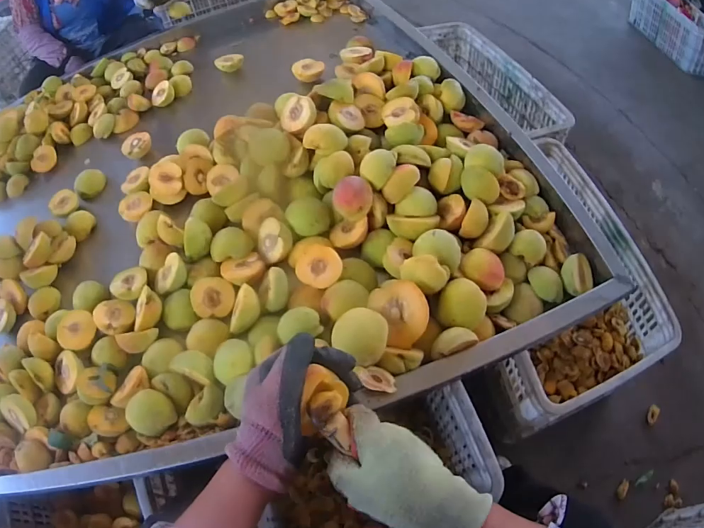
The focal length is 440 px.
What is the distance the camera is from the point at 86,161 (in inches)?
30.12

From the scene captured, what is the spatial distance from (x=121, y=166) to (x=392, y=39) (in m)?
0.671

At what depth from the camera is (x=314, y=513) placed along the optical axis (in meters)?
0.653

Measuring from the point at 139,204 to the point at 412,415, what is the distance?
613 millimetres

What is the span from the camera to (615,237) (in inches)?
31.43

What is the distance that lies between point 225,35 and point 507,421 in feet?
3.646

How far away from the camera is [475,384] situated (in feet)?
2.781

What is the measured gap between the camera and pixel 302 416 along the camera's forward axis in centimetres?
34.7

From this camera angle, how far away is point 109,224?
2.254 feet

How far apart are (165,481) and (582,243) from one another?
2.573 ft

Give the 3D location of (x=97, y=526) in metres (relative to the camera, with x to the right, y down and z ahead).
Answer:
(-0.473, 0.530, 0.633)

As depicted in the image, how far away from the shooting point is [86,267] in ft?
2.102

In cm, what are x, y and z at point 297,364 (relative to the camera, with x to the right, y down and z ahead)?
(-4.4, 8.3, 35.1)

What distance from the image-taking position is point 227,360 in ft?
1.496

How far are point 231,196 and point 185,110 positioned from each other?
36.8cm

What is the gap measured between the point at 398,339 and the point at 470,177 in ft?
0.846

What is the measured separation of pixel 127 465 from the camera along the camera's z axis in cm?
39.9

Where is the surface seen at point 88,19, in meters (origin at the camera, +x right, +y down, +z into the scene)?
(-0.771, -0.791, 1.016)
